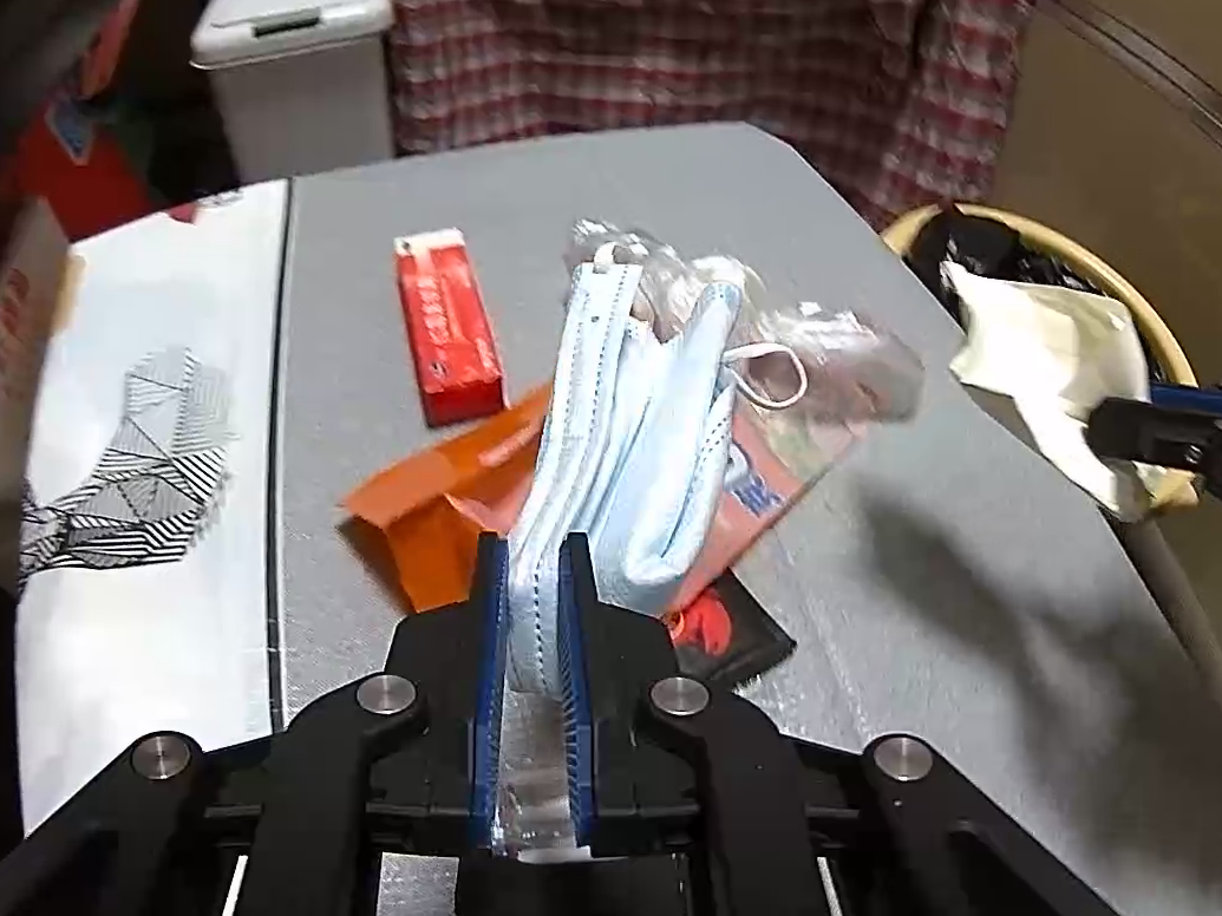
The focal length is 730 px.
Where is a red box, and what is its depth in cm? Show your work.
Position in the image: (451, 341)
Opposite edges: (408, 333), (487, 318)
Size in the image = sqrt((487 - 408)**2 + (333 - 318)**2) = 80 px
Real size ~ 3.6 cm
Distance = focal length * real size / size in the image = 730 * 3.6 / 80 = 32.9 cm
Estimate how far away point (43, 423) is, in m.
0.302
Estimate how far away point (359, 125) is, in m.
0.689
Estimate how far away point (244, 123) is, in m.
0.645
